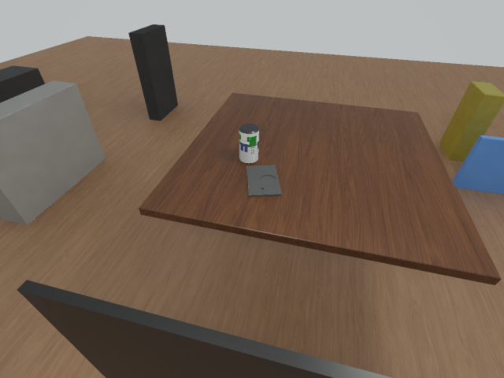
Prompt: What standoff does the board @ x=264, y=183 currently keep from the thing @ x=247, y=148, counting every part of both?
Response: 0.8 inches

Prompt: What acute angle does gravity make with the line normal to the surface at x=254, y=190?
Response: 2 deg

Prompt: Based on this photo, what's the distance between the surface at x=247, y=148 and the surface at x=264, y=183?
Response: 5.3 inches

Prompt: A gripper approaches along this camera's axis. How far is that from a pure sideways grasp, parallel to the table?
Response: 40 deg

